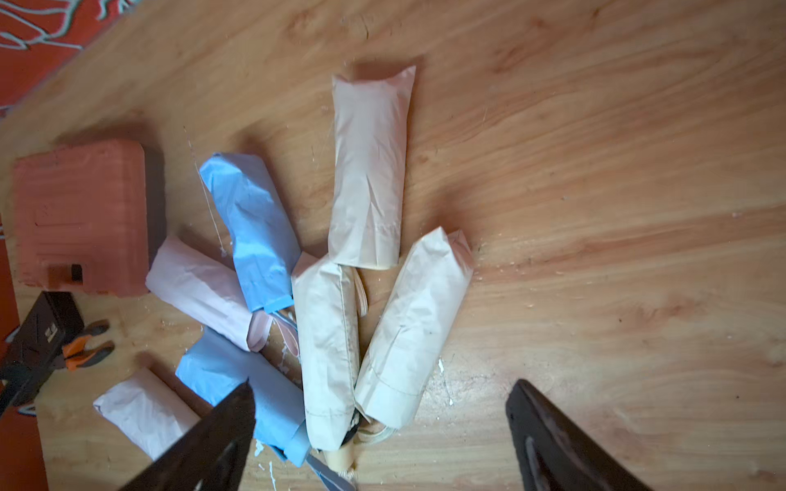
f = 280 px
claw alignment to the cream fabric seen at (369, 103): Left 1.5 centimeters; up 8.0 centimeters
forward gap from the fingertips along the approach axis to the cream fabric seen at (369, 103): 20.1 centimeters
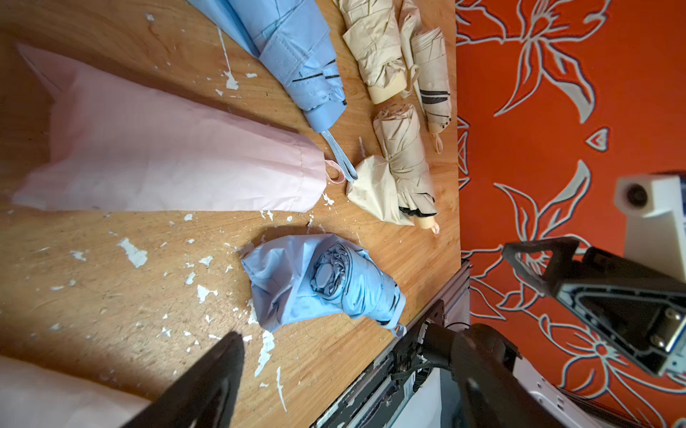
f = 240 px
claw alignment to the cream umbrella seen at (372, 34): Right 3.0 centimeters; up 12.9 centimeters
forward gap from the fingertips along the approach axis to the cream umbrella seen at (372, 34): 26.8 centimeters
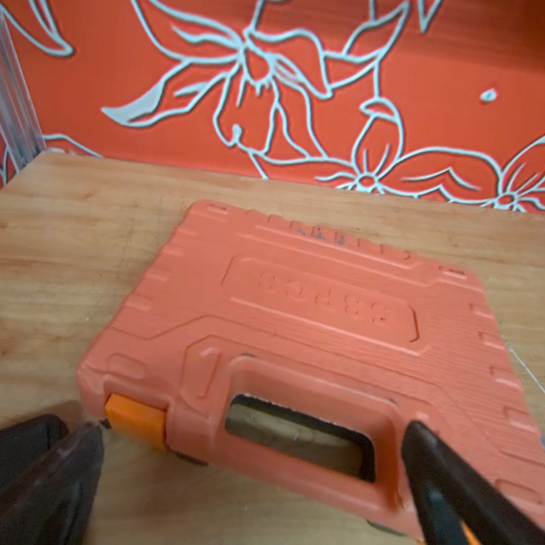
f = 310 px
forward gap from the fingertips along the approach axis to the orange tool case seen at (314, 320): 10.7 centimeters
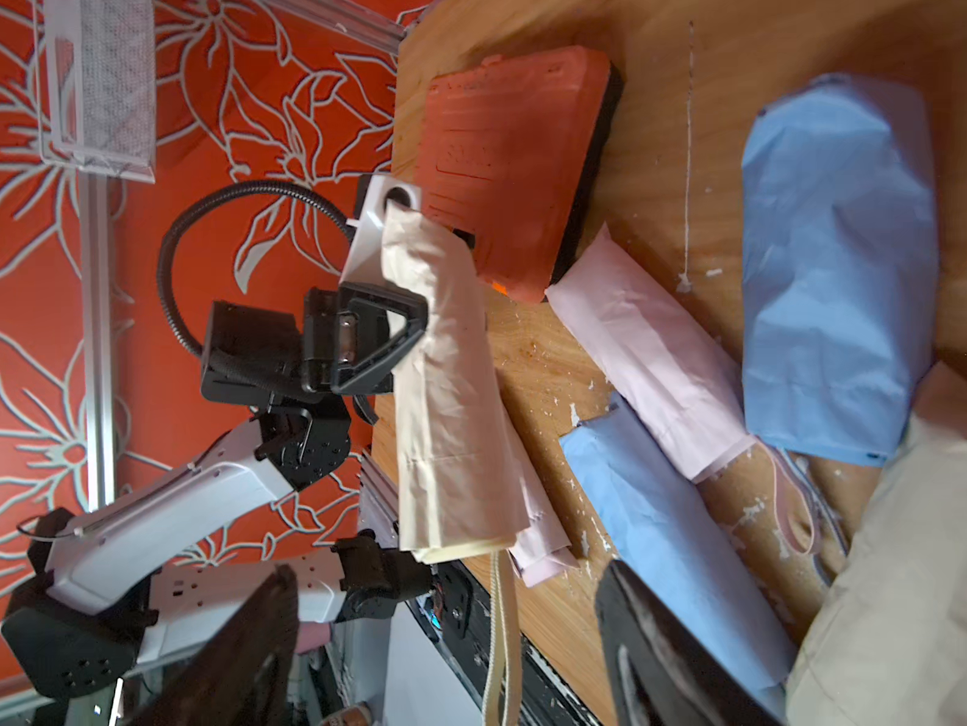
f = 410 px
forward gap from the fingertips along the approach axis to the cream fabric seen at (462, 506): 7.3 centimeters
